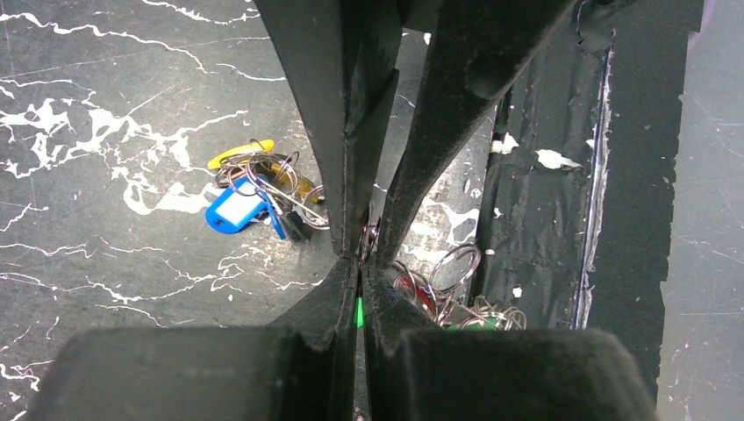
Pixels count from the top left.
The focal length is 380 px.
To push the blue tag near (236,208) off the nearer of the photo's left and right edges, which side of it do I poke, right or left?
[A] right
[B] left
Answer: [A] right
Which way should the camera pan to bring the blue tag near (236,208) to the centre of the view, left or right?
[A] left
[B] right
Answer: [A] left
